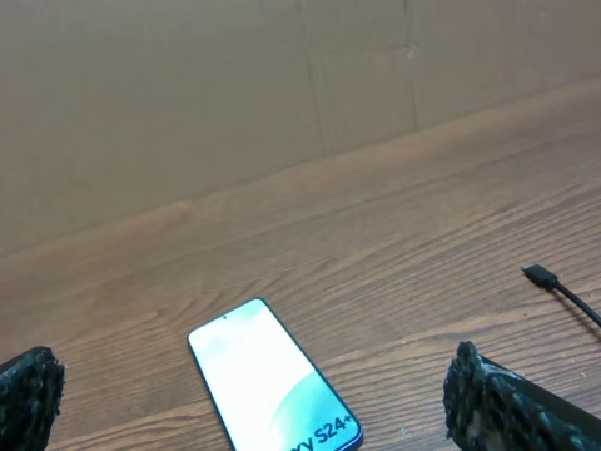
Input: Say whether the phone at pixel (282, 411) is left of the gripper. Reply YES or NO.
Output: NO.
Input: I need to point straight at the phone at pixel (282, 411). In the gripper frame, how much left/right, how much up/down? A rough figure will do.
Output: 1 centimetre right / 15 centimetres down.
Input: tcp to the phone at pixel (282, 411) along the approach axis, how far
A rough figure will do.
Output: Roughly 11 centimetres.
